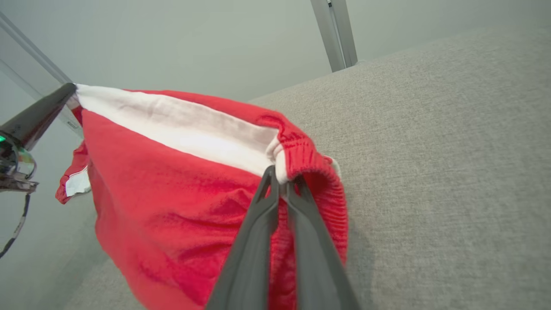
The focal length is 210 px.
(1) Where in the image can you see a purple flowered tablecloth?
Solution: I can't find the purple flowered tablecloth in this picture.
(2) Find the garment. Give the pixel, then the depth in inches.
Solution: column 172, row 190, 5.5in
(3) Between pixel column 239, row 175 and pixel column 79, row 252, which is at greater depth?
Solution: Pixel column 79, row 252.
